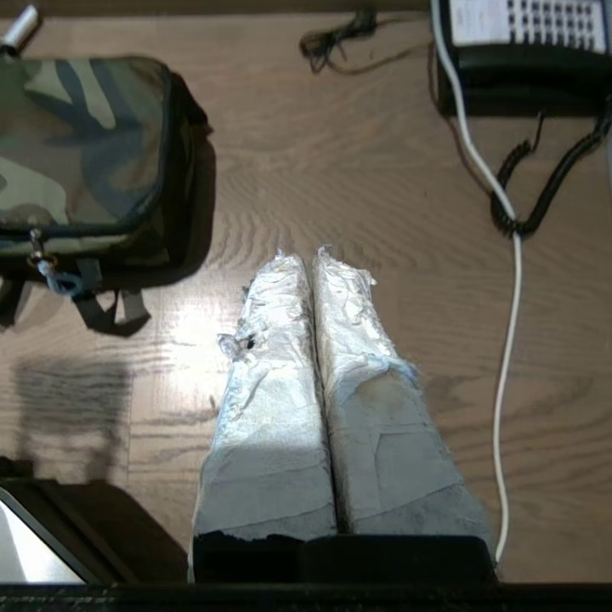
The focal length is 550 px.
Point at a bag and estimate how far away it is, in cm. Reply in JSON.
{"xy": [26, 154], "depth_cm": 55.6}
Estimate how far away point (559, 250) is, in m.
0.692
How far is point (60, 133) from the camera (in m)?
0.561
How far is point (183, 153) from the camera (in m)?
0.623
